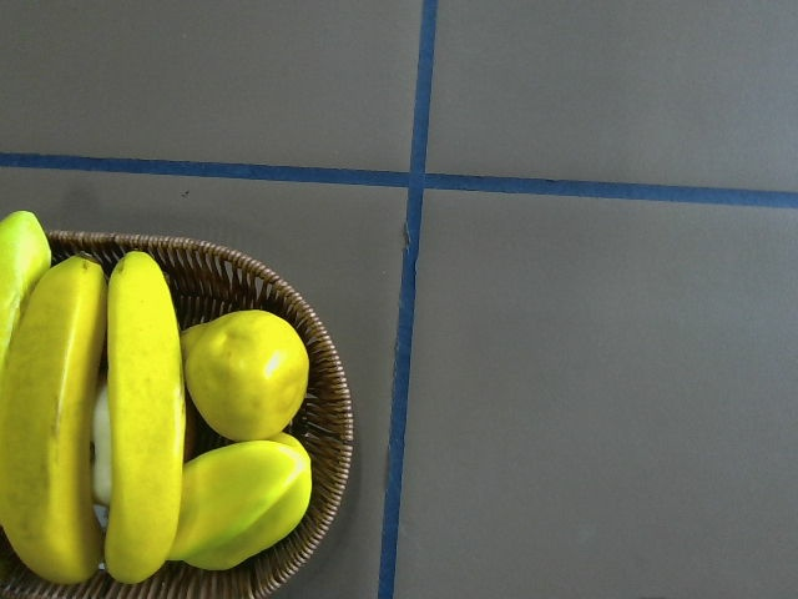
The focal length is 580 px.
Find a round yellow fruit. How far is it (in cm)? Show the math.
Position in the image: (245, 371)
Endpoints: (241, 310), (252, 440)
Size in the image = sqrt((252 - 241)^2 + (440 - 310)^2) = 130 px
Real size: about 7.3 cm
Depth = focal length * real size / size in the image = 580 * 7.3 / 130 = 32.6 cm
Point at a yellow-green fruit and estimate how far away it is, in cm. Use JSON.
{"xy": [245, 499], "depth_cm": 31.4}
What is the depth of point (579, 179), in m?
0.373
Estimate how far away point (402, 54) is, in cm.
38.6
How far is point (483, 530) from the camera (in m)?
0.371
